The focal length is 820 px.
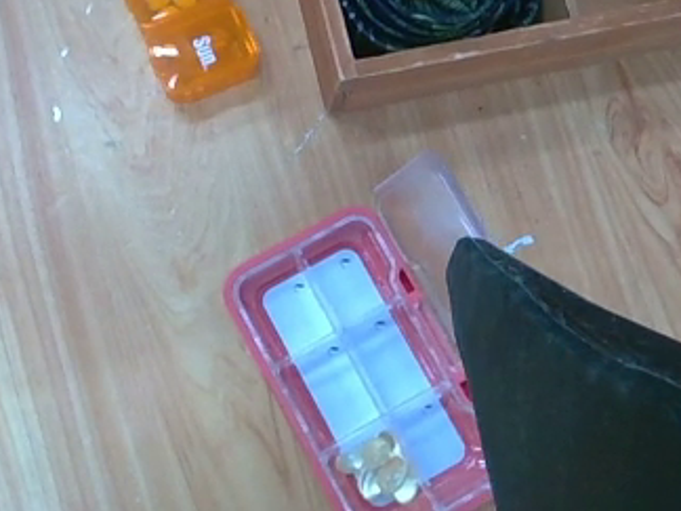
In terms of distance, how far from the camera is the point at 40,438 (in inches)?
12.03

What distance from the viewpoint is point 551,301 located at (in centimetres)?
11.6

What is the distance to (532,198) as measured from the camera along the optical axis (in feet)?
1.107

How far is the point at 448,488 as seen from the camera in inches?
12.24

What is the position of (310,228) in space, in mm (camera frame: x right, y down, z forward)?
(-12, -11, 308)

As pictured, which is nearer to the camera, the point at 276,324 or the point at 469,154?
the point at 276,324

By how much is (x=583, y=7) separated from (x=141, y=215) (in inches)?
7.92

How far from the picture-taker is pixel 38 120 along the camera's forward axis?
1.033 ft

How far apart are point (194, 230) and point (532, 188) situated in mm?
136

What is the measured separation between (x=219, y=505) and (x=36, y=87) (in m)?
0.177

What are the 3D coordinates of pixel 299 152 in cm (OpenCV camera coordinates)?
(-1.7, -4.2, 32.7)

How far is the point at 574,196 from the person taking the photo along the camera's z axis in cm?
33.9

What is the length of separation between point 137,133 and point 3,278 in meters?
0.077

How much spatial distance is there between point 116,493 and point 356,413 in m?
0.094

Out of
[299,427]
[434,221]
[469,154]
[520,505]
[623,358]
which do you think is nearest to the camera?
[623,358]

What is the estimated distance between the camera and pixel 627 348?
0.100 metres

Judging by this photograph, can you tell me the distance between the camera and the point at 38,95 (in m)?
0.316

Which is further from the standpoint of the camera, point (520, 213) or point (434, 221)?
point (520, 213)

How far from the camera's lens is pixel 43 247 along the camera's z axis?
0.311 m

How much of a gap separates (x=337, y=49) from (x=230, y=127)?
0.064m

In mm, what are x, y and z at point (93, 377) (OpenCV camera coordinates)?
(-94, 46, 310)

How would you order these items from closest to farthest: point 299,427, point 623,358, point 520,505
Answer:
point 623,358
point 520,505
point 299,427
